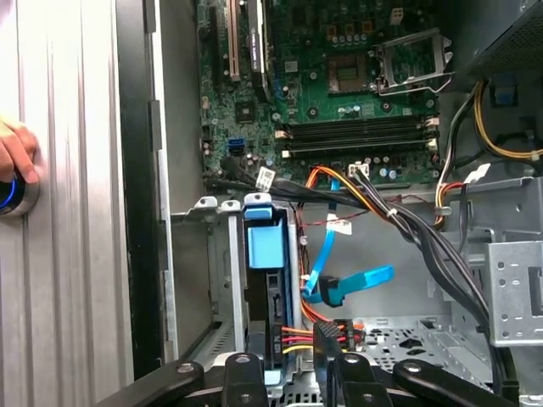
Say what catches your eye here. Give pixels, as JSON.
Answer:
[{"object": "blue data cable", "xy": [349, 284]}]

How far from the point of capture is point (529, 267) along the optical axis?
19.4 centimetres

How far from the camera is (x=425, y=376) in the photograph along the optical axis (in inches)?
4.00

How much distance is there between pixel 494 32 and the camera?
246mm

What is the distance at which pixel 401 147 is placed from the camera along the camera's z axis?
0.327 meters

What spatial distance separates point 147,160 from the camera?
0.687 feet

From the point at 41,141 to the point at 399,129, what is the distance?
41.9cm

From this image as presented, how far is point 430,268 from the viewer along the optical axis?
246 mm

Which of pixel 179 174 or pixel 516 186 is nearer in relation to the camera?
pixel 516 186

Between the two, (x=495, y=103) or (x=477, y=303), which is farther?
(x=495, y=103)

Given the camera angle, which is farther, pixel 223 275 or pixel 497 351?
pixel 223 275

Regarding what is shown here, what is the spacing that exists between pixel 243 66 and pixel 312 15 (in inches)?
3.58

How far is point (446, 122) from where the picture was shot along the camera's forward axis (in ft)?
1.131

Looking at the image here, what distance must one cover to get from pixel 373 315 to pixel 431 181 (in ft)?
0.507

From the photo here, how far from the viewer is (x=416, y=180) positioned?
13.53 inches

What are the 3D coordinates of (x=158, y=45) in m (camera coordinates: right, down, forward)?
(-0.072, -0.105, 0.216)

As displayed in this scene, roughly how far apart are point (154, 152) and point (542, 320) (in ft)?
0.831

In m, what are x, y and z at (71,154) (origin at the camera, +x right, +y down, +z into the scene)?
(-0.241, -0.064, 0.406)
